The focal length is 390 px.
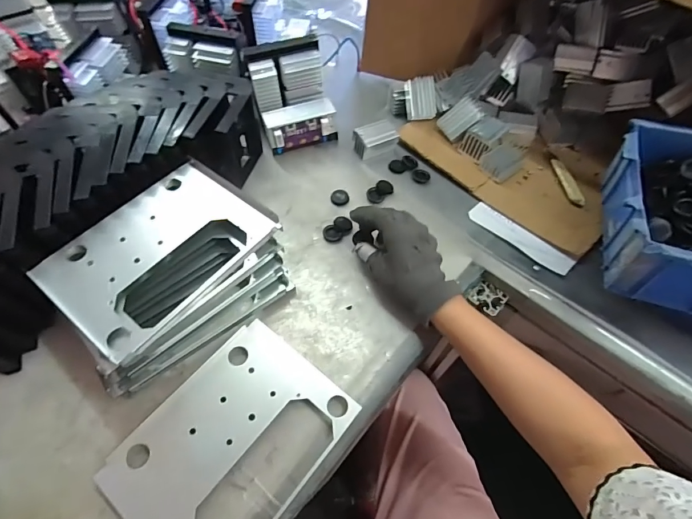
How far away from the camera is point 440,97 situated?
1.938 feet

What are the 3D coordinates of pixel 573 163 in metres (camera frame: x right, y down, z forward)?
(0.347, -0.146, 0.597)

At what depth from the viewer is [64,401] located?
0.391 m

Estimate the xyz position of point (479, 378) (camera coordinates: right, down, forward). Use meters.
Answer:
(0.140, 0.124, 0.410)

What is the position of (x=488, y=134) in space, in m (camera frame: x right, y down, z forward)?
(0.201, -0.178, 0.555)

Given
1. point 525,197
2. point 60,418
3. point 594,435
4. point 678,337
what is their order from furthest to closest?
point 525,197, point 678,337, point 60,418, point 594,435

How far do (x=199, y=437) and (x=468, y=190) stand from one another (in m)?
0.450

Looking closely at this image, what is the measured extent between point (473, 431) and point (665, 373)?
0.274 m

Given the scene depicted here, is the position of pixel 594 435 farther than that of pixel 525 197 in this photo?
No

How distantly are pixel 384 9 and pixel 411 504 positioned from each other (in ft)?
2.349

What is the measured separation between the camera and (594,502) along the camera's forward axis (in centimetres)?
29.4

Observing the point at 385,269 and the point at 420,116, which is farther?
the point at 420,116

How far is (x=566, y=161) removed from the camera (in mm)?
603

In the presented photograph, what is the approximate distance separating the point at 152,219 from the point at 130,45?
37.1 centimetres

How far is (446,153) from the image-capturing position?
1.936 ft

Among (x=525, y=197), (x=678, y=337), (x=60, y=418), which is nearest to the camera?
(x=60, y=418)

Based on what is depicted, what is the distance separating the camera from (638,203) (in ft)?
1.255

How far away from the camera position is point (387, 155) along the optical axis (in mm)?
584

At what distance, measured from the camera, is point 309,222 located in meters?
0.519

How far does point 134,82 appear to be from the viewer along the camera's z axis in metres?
0.486

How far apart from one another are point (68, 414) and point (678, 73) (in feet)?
2.875

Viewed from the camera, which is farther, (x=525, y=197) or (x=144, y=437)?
(x=525, y=197)

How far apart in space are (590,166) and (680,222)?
19.7 cm
